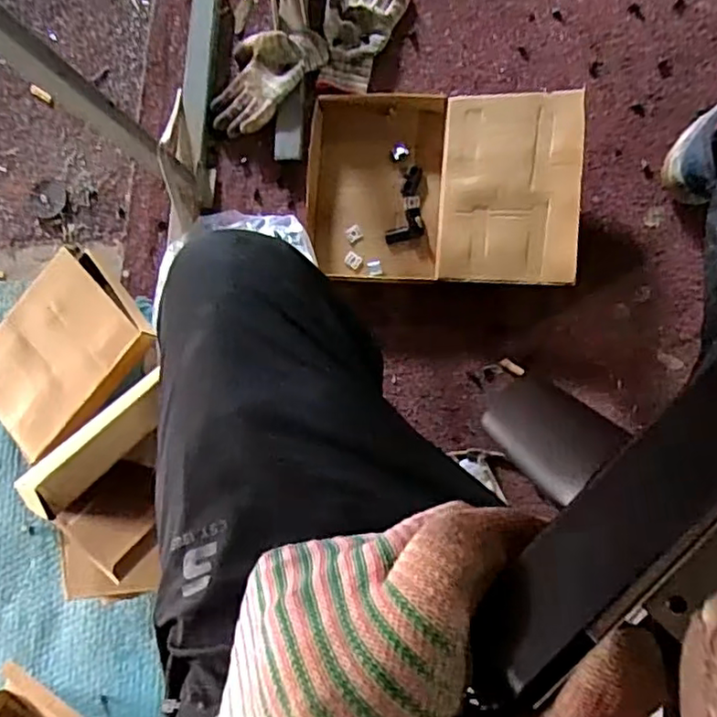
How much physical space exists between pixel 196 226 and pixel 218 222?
3.2cm

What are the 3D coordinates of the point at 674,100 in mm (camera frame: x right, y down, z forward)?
(432, -353, 865)

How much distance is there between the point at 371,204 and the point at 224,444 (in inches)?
23.78

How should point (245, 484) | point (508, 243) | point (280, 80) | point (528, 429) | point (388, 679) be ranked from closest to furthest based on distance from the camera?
1. point (388, 679)
2. point (528, 429)
3. point (245, 484)
4. point (508, 243)
5. point (280, 80)

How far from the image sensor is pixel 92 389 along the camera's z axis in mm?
860

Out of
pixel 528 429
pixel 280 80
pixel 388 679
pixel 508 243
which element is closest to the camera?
pixel 388 679

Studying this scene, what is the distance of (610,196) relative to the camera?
2.846ft

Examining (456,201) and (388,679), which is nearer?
(388,679)

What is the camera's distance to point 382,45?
0.928 meters

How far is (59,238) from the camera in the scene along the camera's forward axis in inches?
39.10

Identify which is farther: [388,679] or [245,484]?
[245,484]

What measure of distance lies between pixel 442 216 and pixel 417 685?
78.5 cm

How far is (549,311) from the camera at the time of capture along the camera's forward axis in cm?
83.3

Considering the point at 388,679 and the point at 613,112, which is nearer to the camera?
the point at 388,679

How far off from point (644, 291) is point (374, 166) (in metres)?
0.409

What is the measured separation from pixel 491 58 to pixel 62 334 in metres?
0.719

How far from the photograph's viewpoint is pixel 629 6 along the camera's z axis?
0.884m

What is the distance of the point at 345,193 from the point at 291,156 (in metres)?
0.096

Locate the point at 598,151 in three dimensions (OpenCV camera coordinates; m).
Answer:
(0.333, -0.287, 0.878)

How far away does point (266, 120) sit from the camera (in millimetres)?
929

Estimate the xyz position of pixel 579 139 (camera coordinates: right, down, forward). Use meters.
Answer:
(0.278, -0.276, 0.796)

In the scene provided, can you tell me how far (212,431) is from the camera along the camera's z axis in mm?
382

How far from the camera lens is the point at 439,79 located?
91.3 centimetres
